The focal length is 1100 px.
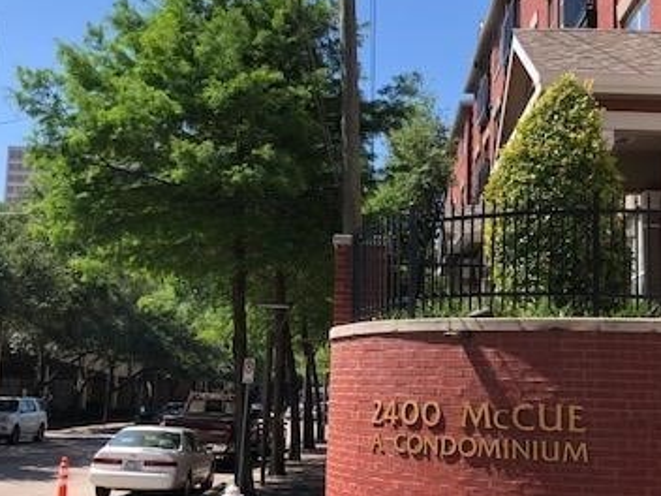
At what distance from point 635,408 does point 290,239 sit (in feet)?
36.1

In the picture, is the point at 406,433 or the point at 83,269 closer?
the point at 406,433

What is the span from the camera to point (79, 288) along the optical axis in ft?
158

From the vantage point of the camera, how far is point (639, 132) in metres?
12.3

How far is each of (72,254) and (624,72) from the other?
1336 cm

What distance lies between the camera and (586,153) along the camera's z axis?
9.87m

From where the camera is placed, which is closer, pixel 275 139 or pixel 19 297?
pixel 275 139

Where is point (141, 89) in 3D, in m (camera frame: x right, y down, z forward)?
(-2.84, -2.38, 16.74)

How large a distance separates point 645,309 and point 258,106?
9051 millimetres

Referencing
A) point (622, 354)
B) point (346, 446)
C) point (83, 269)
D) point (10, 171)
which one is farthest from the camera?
point (10, 171)

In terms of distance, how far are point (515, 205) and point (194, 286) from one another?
15.8 m

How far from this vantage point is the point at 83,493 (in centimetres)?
2182

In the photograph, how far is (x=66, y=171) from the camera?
17453 mm

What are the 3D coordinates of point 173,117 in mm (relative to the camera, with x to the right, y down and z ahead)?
(-2393, -1991, 16969)

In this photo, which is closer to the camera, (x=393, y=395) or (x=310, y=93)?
(x=393, y=395)

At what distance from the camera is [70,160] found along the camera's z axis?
1746cm

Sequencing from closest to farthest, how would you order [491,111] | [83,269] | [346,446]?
[346,446] < [83,269] < [491,111]

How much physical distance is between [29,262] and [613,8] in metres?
25.8

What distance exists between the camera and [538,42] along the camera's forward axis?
13.5 meters

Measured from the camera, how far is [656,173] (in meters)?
14.5

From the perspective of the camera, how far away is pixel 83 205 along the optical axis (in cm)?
1770

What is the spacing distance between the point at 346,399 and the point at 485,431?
1735 mm

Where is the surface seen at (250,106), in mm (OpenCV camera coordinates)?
(-1213, -2157, 16902)
